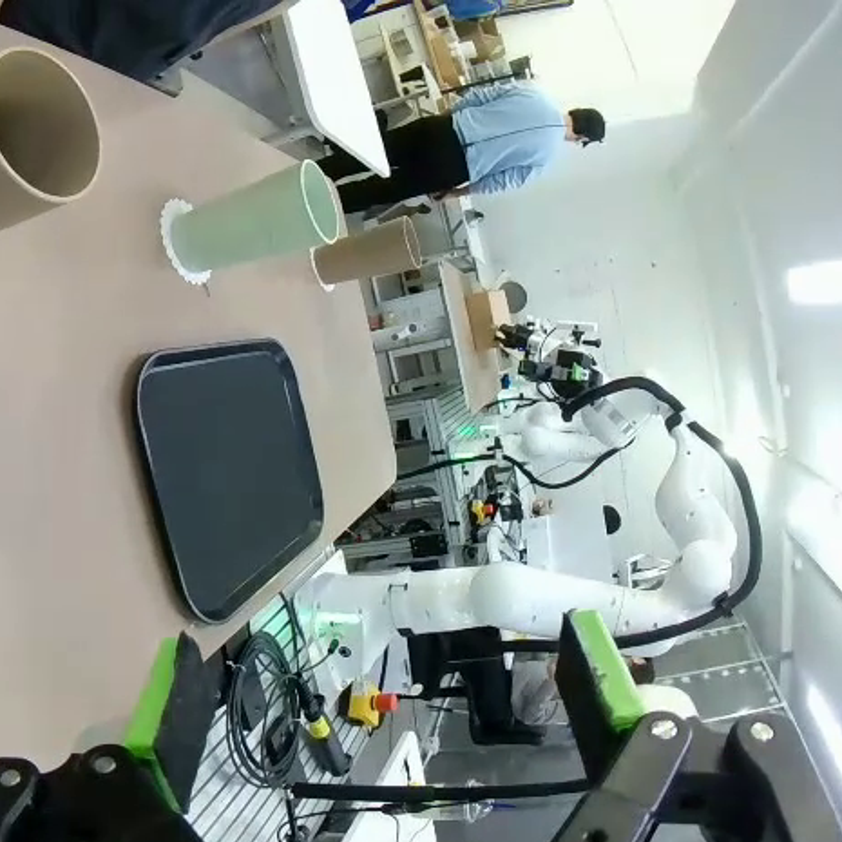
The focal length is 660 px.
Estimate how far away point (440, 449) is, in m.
2.503
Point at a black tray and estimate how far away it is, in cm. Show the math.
Location: (230, 469)
Opposite edges: (202, 347), (259, 587)
Apparent size = sqrt((259 - 202)^2 + (587 - 347)^2) = 247 px
Real size ≈ 26.2 cm
Distance = focal length * real size / apparent size = 660 * 26.2 / 247 = 70.0 cm
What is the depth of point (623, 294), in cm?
461.6
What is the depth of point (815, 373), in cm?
292.3
